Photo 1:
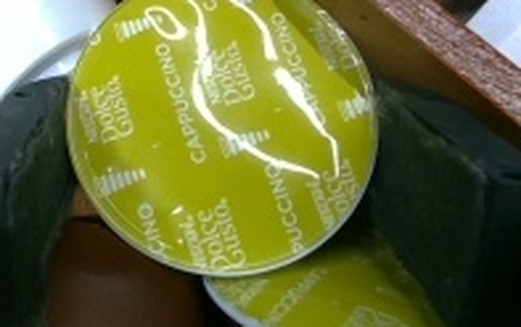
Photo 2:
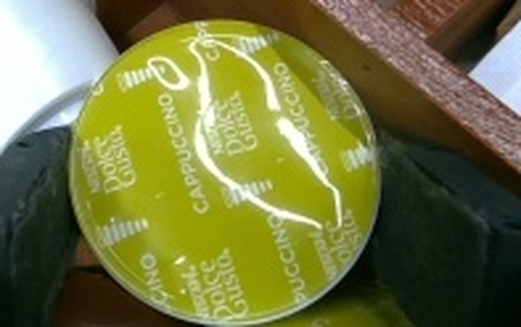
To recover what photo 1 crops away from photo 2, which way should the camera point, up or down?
up
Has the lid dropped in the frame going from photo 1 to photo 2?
yes
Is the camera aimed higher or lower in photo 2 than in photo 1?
higher
